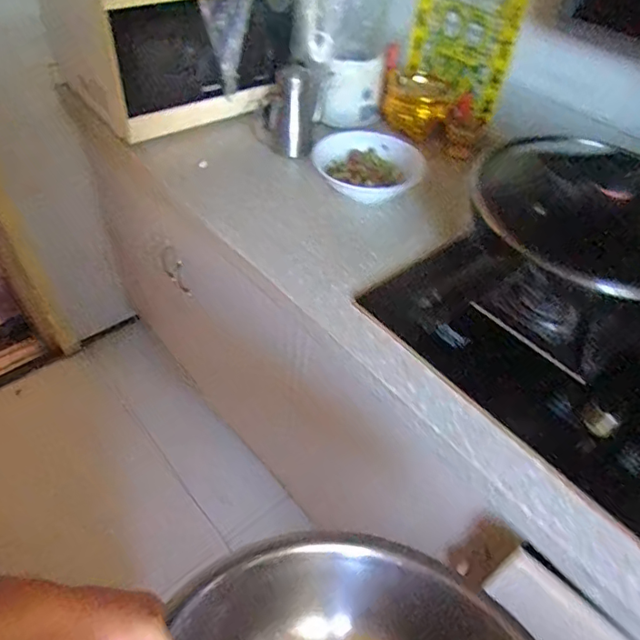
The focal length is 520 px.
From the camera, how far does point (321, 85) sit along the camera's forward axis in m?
0.99

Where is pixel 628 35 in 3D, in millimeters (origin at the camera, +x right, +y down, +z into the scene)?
(502, -462, 838)

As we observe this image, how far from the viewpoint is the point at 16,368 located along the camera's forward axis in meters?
1.54

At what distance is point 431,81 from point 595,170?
20.78 inches

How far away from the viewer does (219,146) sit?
1025mm

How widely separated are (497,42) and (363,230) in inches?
18.14

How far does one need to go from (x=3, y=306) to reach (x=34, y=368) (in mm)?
357

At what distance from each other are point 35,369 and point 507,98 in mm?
1455

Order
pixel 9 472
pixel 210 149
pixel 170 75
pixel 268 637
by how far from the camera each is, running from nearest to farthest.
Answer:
pixel 268 637 < pixel 170 75 < pixel 210 149 < pixel 9 472

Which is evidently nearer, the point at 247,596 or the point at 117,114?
the point at 247,596

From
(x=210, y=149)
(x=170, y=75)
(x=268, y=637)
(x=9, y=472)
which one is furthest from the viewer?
(x=9, y=472)

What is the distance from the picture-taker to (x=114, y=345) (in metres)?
1.58

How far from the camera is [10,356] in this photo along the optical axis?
1.55m

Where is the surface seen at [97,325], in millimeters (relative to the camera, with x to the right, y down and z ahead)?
(-688, 15, 1595)

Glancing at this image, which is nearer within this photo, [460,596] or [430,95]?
[460,596]

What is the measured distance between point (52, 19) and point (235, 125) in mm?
463

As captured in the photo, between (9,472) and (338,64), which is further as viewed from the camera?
(9,472)

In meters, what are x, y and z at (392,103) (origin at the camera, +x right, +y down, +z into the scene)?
(0.144, -0.433, 1.029)

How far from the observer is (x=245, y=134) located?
101.2cm

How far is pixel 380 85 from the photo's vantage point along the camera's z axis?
1.04 m

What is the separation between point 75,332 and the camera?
1.59 meters

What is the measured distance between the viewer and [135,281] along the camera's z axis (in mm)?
1558

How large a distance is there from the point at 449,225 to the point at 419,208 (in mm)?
59
